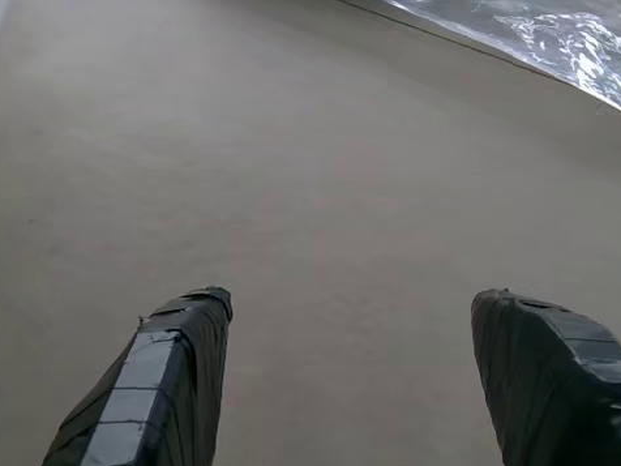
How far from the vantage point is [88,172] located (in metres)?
0.174

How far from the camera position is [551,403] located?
0.228 ft

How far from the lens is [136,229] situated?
16.1 centimetres

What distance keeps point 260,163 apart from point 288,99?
0.039 metres

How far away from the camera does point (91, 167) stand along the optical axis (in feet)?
0.578

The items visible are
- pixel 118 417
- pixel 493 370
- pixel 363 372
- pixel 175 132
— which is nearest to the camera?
pixel 118 417

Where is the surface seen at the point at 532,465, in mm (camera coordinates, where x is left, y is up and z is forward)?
(-32, -33, 71)

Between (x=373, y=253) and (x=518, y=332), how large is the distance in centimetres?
8.0

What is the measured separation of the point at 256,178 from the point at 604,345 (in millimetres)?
130

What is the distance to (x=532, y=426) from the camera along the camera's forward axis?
0.073 metres

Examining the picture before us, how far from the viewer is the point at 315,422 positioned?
10.9 centimetres

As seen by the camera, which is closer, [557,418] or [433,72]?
[557,418]

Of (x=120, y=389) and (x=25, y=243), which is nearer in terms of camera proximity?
(x=120, y=389)

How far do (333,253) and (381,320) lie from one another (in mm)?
28

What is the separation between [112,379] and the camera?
0.064 metres

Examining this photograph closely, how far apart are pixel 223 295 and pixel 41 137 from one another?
0.129 metres

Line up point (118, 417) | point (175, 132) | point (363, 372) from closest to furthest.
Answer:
point (118, 417) < point (363, 372) < point (175, 132)

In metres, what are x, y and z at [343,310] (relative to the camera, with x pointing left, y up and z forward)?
(-0.009, -0.022, 0.143)

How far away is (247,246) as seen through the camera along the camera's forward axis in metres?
0.159

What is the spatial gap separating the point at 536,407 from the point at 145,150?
154 millimetres

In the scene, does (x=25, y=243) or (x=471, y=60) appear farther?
(x=471, y=60)

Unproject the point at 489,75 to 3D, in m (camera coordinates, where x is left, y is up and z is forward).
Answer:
(-0.076, 0.067, 0.223)

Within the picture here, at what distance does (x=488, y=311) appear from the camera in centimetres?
9.3
